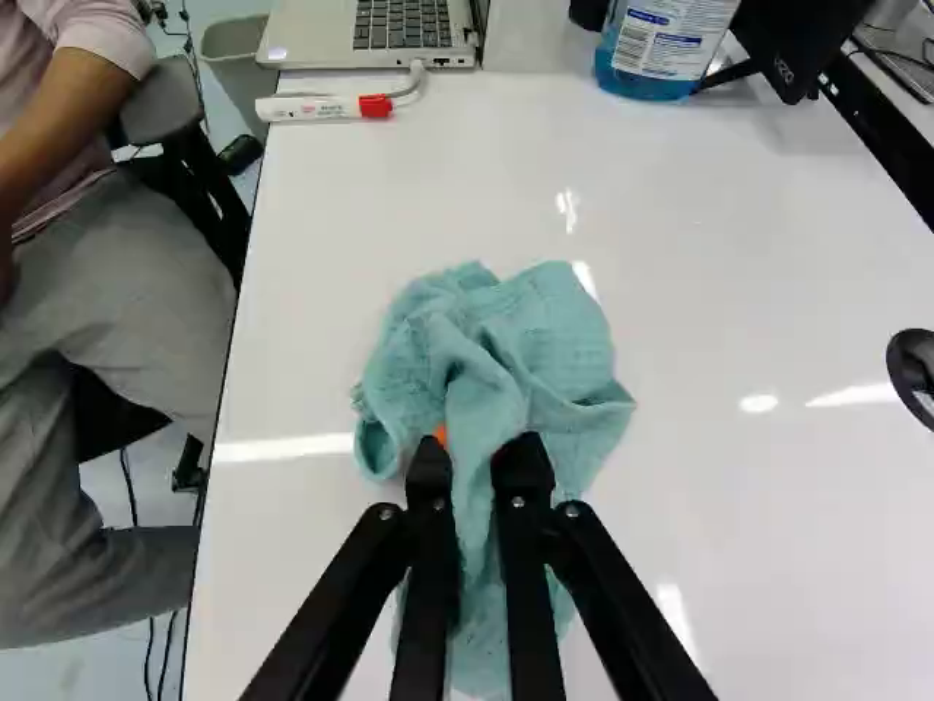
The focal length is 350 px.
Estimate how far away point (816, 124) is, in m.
0.355
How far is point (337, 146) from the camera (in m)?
0.303
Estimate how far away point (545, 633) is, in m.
0.088
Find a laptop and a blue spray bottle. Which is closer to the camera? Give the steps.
Laptop: at (310, 32), depth ≈ 35.4 cm
Blue spray bottle: at (657, 47), depth ≈ 31.1 cm
Comparison: 31.1 < 35.4
Answer: blue spray bottle
